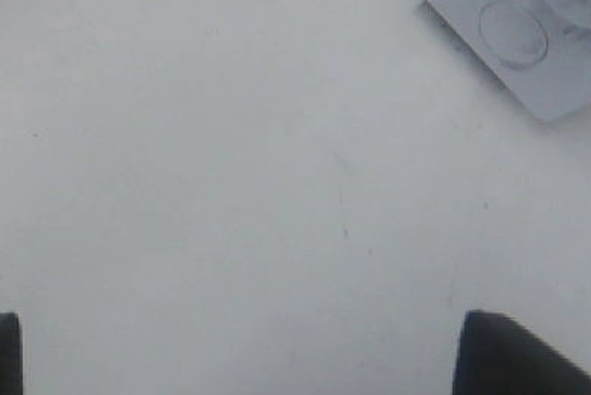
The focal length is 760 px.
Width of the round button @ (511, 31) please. My estimate is 3.6 centimetres.
